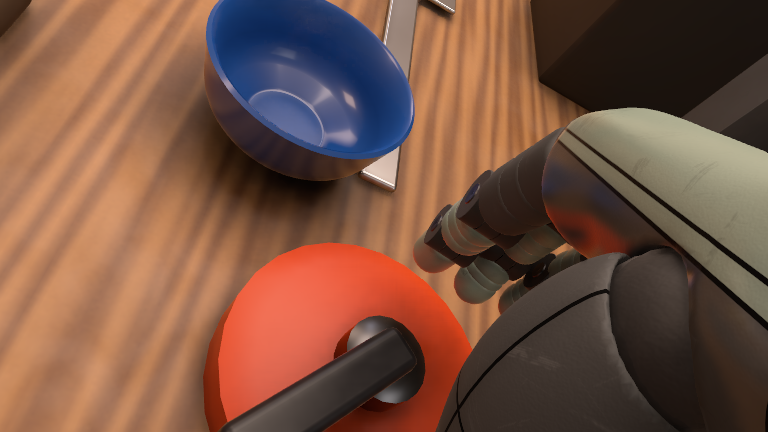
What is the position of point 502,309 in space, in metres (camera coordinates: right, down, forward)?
(0.050, 0.039, 0.248)

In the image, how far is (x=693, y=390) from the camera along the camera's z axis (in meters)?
0.081

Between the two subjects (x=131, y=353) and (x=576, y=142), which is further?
(x=131, y=353)

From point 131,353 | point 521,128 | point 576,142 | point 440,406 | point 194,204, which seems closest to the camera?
point 576,142

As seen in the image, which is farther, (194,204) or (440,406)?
(194,204)

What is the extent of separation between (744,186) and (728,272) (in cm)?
1.6

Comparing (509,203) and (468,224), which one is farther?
(468,224)

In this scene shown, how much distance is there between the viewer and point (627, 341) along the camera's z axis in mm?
86

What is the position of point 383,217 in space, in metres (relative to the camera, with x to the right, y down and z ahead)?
(0.000, 0.001, 0.328)

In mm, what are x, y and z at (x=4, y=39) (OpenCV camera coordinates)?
(-171, -80, 266)

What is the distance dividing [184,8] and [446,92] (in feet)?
0.606

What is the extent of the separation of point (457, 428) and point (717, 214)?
55mm

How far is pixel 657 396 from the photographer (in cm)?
8.4

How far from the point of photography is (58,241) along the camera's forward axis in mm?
231

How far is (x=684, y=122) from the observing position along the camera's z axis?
0.121m

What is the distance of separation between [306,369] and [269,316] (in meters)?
0.025

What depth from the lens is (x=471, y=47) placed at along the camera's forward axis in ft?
1.575

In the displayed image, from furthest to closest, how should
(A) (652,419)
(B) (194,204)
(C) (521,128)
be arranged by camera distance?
1. (C) (521,128)
2. (B) (194,204)
3. (A) (652,419)

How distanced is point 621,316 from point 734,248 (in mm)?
18

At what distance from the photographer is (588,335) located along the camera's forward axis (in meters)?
0.088

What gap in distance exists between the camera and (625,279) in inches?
3.57

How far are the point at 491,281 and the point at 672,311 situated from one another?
0.159m

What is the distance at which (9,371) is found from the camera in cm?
20.0
